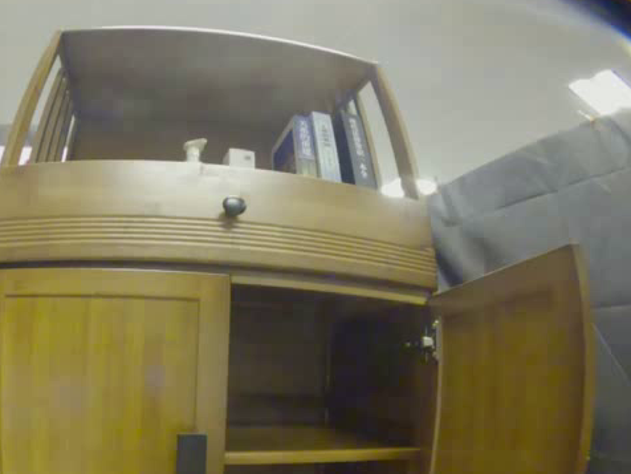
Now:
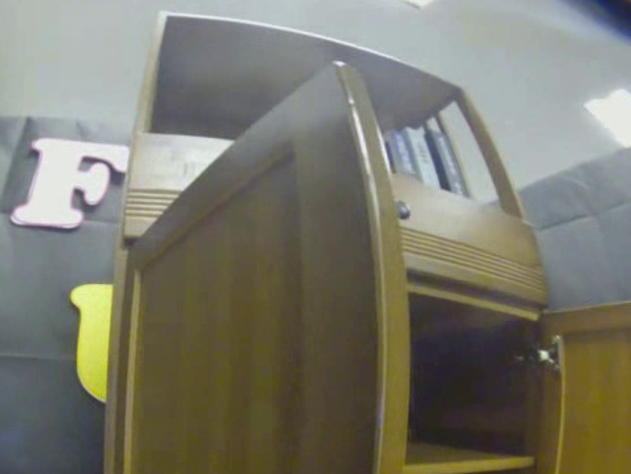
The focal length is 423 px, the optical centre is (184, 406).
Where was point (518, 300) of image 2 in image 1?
[396, 284]
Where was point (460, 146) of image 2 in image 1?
[371, 127]
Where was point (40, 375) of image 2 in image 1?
out of view
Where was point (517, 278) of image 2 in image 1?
[396, 261]
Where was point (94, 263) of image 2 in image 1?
hidden
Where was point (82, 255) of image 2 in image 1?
hidden
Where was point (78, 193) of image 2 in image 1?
hidden
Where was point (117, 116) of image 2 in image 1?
hidden
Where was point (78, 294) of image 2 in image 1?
hidden
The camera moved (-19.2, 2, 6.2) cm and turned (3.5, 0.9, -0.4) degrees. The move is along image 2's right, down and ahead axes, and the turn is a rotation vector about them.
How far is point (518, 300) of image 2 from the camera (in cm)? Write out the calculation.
In image 1: (396, 284)
Lens distortion: too large to triangulate
Depth ≈ 43.6 cm
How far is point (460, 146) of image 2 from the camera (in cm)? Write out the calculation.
In image 1: (371, 127)
Lens distortion: too large to triangulate
Depth ≈ 56.3 cm
